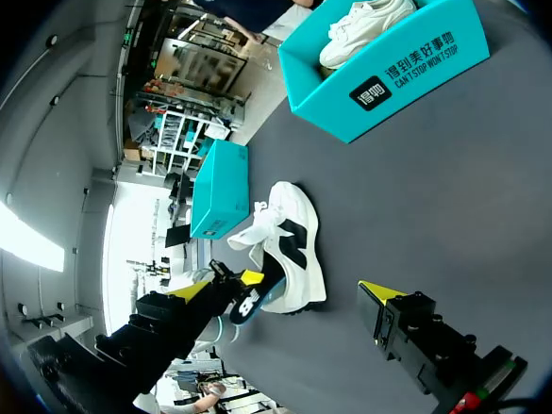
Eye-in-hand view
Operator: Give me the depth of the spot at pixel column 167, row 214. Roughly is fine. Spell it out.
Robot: four thousand two hundred thirty-seven millimetres
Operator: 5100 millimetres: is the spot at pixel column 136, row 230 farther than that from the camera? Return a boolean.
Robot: false
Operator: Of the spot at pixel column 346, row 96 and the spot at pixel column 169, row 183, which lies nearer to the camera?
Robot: the spot at pixel column 346, row 96
